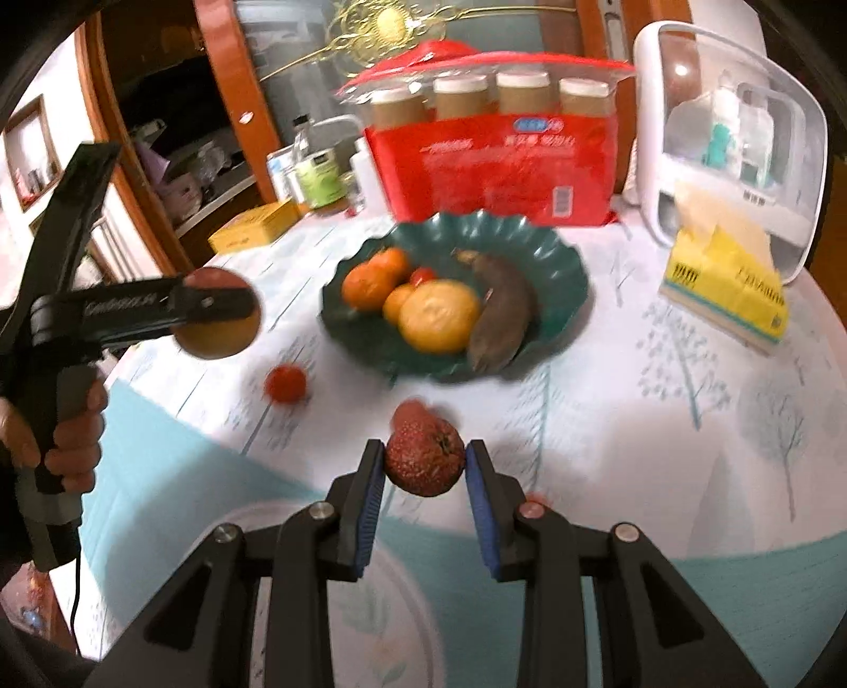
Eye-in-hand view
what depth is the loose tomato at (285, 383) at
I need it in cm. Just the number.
23.1
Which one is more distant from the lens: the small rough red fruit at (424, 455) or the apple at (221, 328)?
apple
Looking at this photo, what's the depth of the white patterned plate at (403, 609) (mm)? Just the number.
136
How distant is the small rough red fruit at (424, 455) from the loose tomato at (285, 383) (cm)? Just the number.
16.3
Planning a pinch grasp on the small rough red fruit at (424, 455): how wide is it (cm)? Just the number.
2.9
